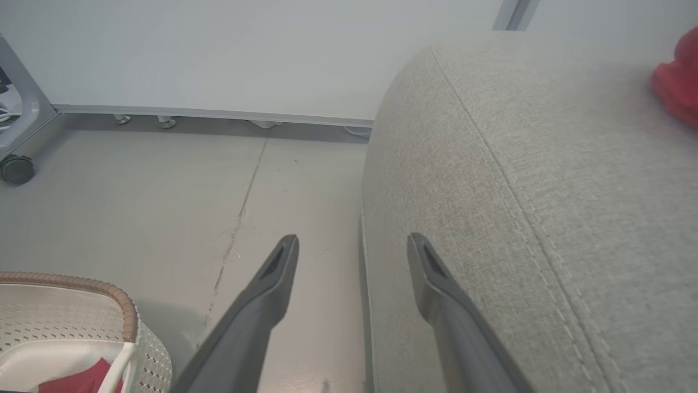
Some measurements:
measured depth of the spot at pixel [195, 87]: 557 millimetres.
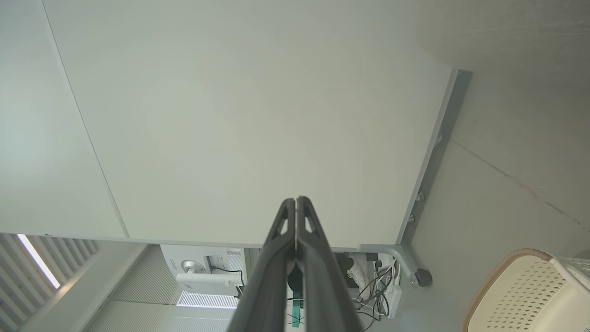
measured depth of the spot at pixel [82, 24]: 520 millimetres.
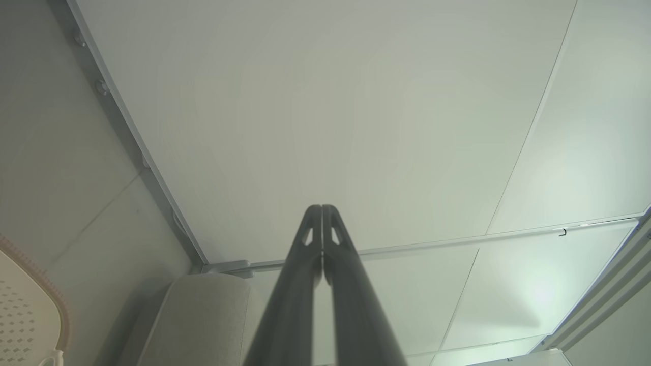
measured depth of the spot at pixel [262, 191]: 795 millimetres.
